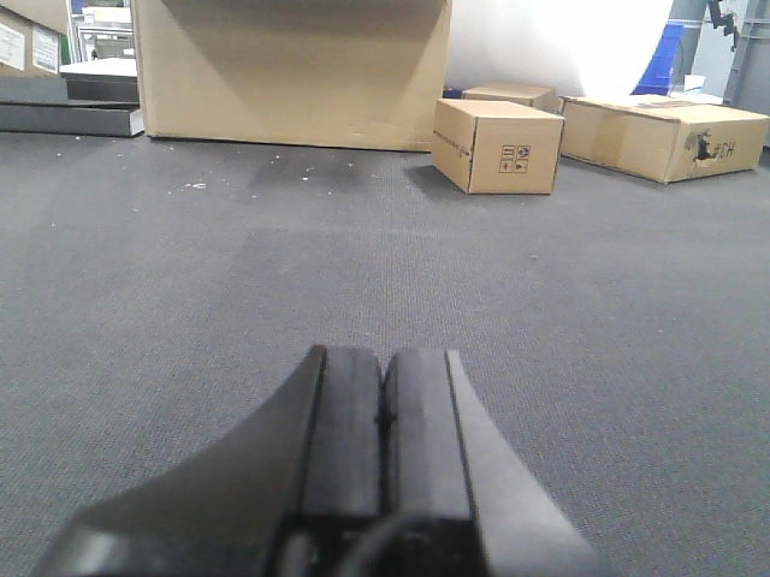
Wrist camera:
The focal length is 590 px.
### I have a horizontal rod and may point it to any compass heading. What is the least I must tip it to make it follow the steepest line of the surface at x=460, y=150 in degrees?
Approx. 88°.

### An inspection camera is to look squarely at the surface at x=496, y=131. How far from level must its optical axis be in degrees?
Approx. 3°.

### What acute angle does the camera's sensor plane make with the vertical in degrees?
Approx. 26°.

